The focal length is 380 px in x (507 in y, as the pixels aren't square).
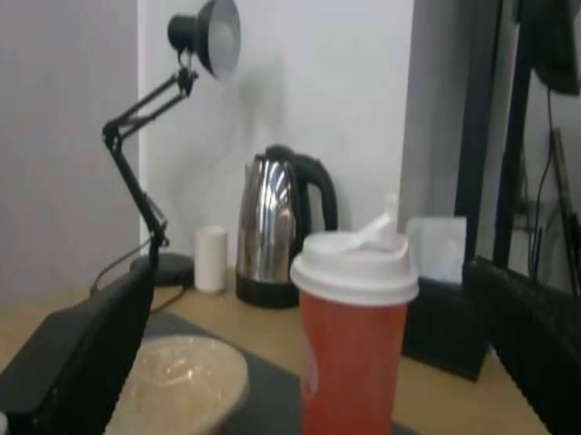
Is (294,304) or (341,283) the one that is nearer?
(341,283)

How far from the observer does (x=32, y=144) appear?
1.06 m

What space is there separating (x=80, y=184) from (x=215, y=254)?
620 mm

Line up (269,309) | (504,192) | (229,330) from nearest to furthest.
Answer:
(229,330), (269,309), (504,192)

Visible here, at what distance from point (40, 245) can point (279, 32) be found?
0.84 meters

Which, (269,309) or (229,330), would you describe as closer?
(229,330)

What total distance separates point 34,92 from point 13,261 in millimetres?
367

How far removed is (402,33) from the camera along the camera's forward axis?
699mm

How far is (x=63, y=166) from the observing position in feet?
3.66

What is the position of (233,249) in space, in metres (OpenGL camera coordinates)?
(-0.155, -0.065, -1.014)

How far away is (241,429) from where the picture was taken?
43.8 centimetres

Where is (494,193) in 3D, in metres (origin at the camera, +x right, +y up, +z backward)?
(0.632, 0.055, -1.210)

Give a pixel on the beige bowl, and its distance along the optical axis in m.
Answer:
(167, 411), 0.397 m

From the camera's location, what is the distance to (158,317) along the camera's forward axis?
0.69m

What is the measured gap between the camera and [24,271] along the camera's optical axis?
3.539ft

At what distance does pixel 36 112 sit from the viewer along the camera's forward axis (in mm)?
1057

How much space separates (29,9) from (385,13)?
0.94 metres

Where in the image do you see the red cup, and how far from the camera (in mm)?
[351, 366], 251 mm

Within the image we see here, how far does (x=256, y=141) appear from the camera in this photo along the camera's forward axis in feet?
3.09
